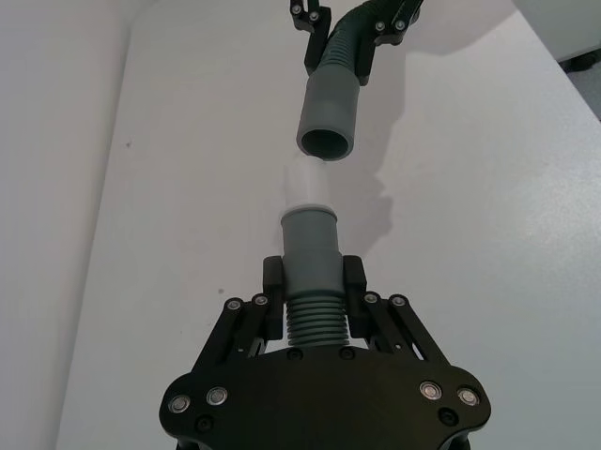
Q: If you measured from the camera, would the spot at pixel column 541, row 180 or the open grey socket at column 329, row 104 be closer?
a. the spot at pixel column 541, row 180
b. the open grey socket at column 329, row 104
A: b.
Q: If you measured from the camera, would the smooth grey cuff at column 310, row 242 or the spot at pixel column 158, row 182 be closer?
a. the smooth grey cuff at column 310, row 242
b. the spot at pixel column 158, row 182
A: a.
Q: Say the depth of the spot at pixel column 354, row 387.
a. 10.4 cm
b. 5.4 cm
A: a.
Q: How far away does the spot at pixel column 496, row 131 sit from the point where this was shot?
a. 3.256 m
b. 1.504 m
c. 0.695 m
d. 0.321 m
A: d.
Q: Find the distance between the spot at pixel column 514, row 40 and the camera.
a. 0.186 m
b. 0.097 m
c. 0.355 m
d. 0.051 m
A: c.
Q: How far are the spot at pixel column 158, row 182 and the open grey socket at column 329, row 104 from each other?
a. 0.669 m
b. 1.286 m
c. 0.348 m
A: c.
